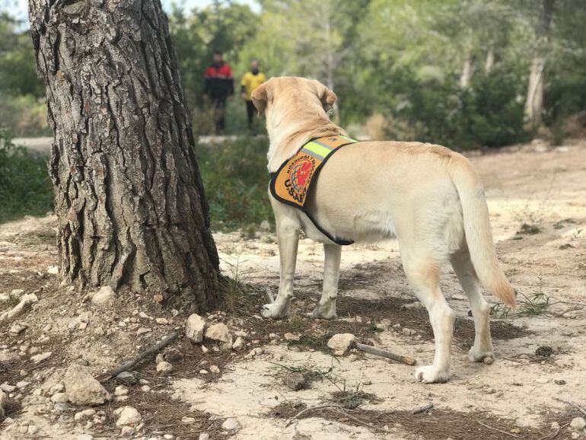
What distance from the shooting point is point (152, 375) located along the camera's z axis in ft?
12.1

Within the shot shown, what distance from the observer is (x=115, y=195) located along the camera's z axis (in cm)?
412

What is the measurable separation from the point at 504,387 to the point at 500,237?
160 inches

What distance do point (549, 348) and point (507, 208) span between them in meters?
5.30

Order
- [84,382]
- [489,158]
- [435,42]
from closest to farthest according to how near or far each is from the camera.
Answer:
[84,382], [489,158], [435,42]

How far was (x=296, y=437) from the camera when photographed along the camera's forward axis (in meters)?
3.01

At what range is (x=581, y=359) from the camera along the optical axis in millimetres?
3922

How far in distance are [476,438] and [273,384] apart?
113 centimetres

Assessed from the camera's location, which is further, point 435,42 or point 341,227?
point 435,42

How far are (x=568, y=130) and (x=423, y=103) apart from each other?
4.96 metres

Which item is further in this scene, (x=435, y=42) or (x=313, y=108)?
(x=435, y=42)

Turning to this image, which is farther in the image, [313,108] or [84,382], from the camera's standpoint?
[313,108]

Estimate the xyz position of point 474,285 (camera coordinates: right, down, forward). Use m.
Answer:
(1.15, 0.41, 4.13)

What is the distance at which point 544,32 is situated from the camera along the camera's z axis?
19.4 m

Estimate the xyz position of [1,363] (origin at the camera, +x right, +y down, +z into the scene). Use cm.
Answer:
(-167, 82, 373)

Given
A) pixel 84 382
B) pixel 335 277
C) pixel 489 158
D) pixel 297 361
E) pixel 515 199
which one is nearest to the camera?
pixel 84 382

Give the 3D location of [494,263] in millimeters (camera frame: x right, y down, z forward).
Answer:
(1114, 242, 3617)

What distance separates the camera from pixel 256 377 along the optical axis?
371cm

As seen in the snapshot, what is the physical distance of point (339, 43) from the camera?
122 ft

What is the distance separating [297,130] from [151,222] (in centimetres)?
126

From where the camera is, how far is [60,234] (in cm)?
435

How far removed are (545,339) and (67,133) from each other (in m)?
3.38

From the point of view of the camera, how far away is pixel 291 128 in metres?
4.77
